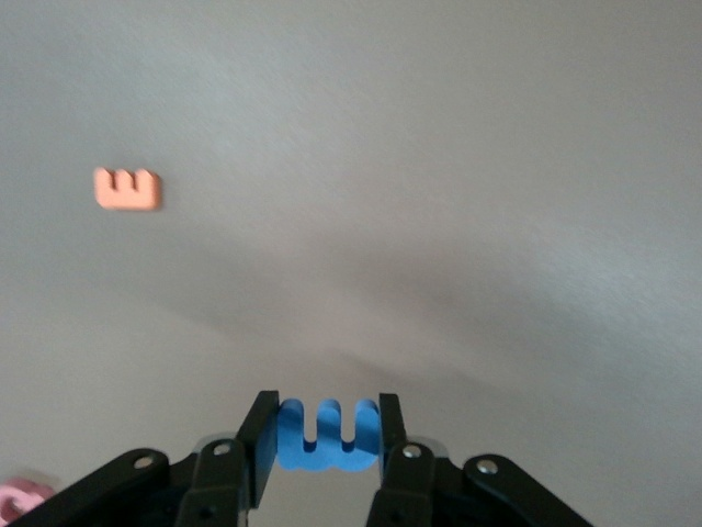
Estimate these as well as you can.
Prompt: After a left-right flip of the image, is the orange letter at column 127, row 190 to the left or right of the blue letter at column 327, row 436?
(A) left (B) right
Response: (B) right

Prompt: Working rightmost-first in the camera view, which should be grasped before the other, the orange letter at column 127, row 190 or the blue letter at column 327, row 436?
(A) the blue letter (B) the orange letter
Response: (A) the blue letter

Prompt: In a depth image where larger numbers mean farther from the camera, which would have the smaller value, the orange letter at column 127, row 190 or the blue letter at column 327, row 436?
(A) the orange letter (B) the blue letter
Response: (B) the blue letter

